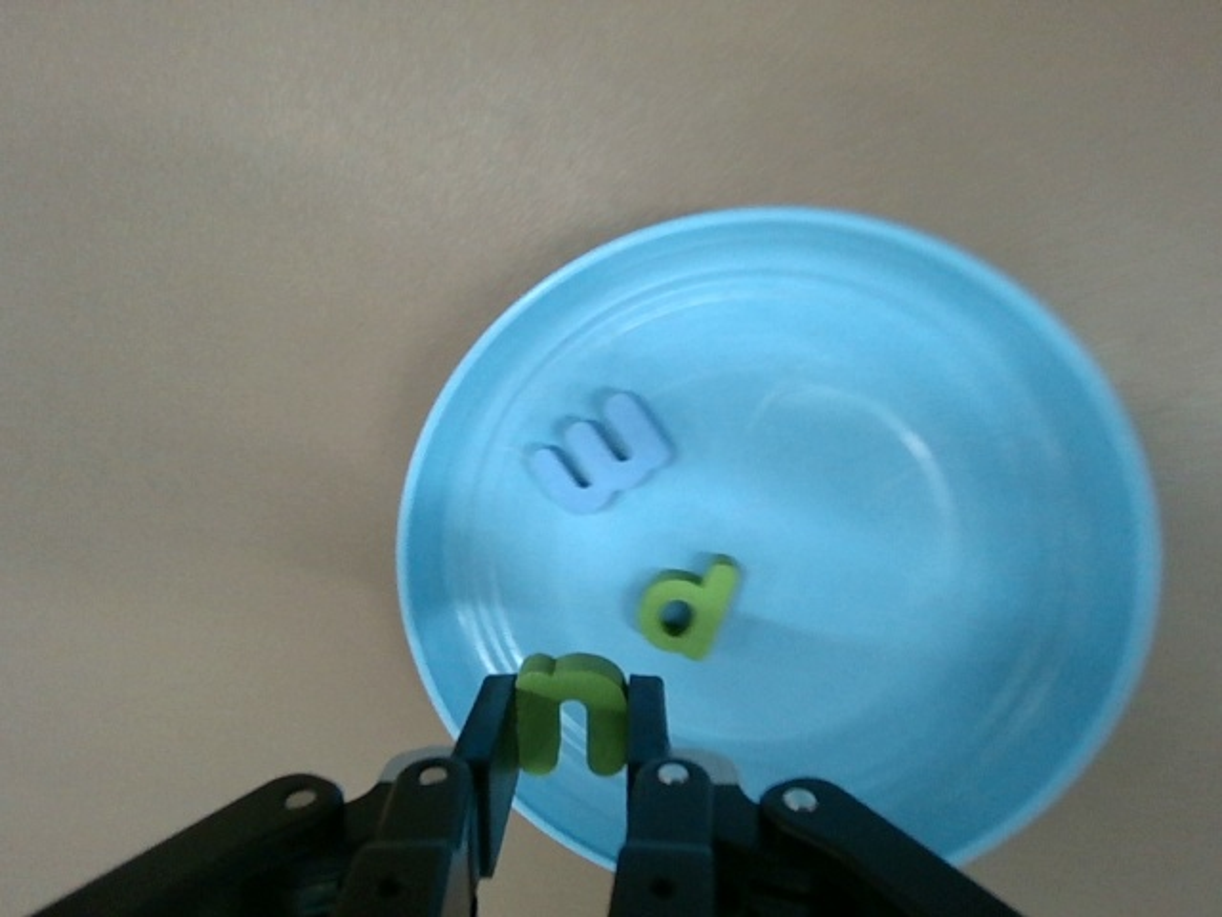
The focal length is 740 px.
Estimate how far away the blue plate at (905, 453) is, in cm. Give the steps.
Real span: about 19.2 cm
Opposite edges: (429, 414), (1156, 602)
Span in the image = sqrt((1156 - 429)^2 + (602 - 414)^2) = 751 px
Depth = focal length * real span / span in the image = 740 * 19.2 / 751 = 18.9 cm
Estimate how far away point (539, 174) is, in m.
0.208
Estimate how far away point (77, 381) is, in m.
0.239
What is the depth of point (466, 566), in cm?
22.3
